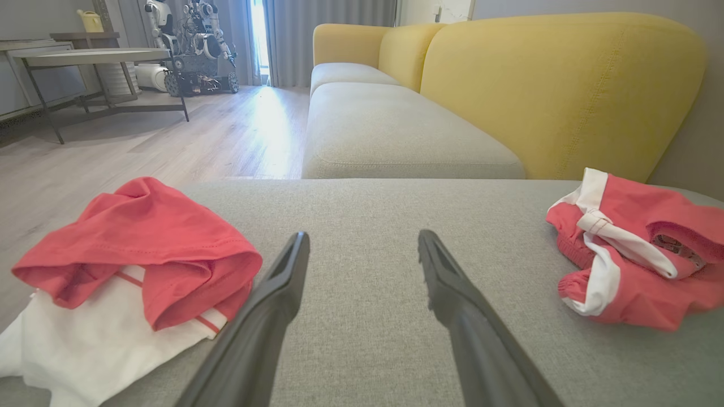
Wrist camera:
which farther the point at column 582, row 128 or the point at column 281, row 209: point at column 582, row 128
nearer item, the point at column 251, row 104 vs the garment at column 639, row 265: garment at column 639, row 265
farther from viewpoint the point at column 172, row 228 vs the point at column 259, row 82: point at column 259, row 82
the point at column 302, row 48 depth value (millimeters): 3291
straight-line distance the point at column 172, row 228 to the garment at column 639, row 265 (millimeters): 390
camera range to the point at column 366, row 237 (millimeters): 317
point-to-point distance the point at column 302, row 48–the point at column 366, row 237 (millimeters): 3681
